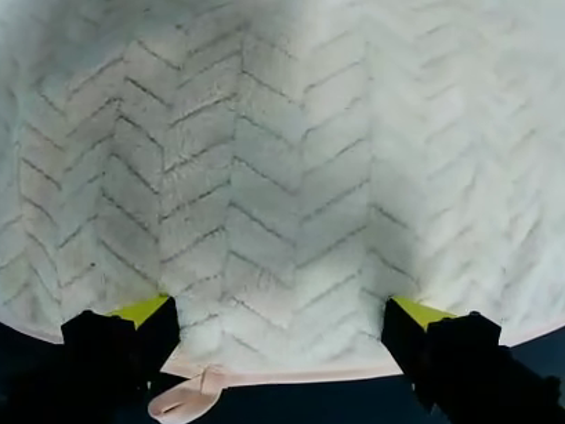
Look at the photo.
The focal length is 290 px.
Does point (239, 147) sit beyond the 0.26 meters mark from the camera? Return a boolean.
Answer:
false
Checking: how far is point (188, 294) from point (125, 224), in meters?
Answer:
0.037 meters
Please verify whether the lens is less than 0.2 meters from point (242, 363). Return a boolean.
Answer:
true
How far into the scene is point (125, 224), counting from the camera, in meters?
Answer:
0.102 meters
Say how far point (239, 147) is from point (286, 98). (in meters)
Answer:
0.026 meters
